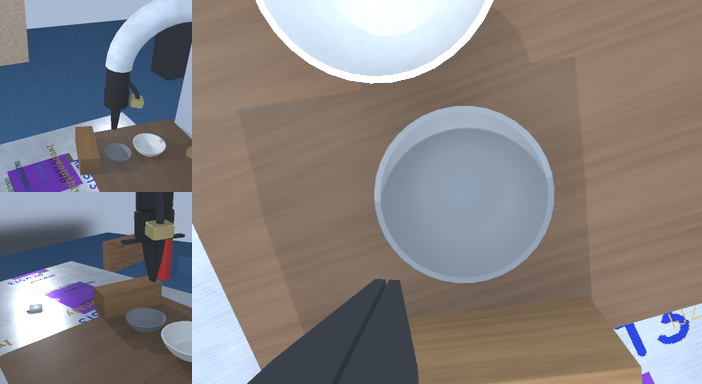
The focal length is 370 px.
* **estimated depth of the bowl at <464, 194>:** 20.5 centimeters
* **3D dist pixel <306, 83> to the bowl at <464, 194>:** 10.4 centimeters
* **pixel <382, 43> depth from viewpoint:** 18.9 centimeters
